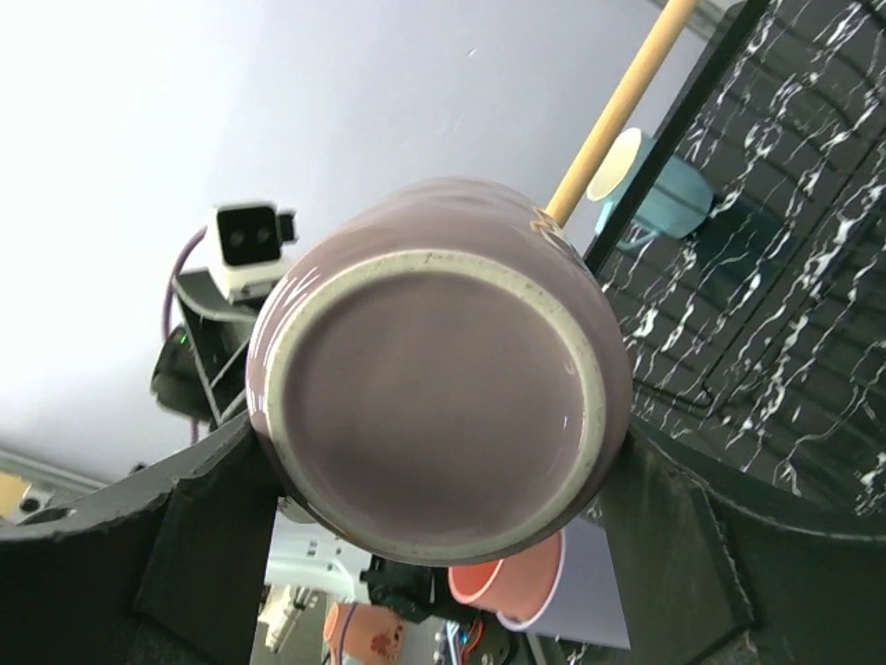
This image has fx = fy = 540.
Question: The light blue cup at (679, 201) is fixed in place; which horizontal direction should the mauve cup at (438, 370) be shifted to reach it?
1. right 2. left
Answer: 1

Question: Is the mauve cup at (438, 370) too wide to grasp if the fingers open to 1.6 inches?
1. No 2. Yes
Answer: 2

Question: Which way in the image, up or down, should the robot move the light blue cup at (679, 201) to put it at the mauve cup at (438, 370)?
1. up 2. down
Answer: 2

Question: With respect to the camera, is the light blue cup at (679, 201) moved farther or closer when it's brought to the mauve cup at (438, 370)?
1. closer 2. farther
Answer: 1

